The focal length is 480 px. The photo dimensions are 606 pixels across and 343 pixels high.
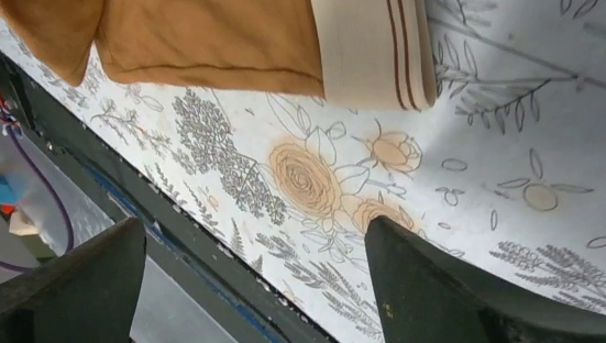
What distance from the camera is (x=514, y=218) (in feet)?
0.498

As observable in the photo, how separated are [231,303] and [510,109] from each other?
0.273 metres

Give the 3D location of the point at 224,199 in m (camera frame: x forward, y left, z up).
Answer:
(0.274, 0.046, -0.016)

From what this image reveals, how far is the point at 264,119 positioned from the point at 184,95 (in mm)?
57

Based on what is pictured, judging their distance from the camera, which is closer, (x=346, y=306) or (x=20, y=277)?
(x=20, y=277)

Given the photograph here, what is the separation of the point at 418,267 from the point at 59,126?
39.6cm

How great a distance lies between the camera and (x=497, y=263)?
16.7cm

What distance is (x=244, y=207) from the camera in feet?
0.867

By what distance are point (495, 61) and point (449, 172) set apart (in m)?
0.042

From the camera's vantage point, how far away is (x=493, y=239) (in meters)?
0.162

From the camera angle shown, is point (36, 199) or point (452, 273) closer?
point (452, 273)

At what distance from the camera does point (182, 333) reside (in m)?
0.525

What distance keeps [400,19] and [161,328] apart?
1.788 feet

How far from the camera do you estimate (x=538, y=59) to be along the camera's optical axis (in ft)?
0.396

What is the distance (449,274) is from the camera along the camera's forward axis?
96mm

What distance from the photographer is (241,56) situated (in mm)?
188

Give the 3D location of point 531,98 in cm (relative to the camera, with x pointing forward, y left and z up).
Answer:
(12.7, -5.8, 1.9)

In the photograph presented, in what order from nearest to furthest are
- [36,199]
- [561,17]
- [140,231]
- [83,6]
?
[561,17] → [140,231] → [83,6] → [36,199]

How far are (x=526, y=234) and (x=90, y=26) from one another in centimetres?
22.2

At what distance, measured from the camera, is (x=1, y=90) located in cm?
45.2

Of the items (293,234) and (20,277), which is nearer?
(20,277)

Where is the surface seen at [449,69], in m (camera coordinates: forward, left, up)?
(0.138, -0.041, 0.029)

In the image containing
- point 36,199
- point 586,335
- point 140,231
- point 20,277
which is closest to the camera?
point 586,335
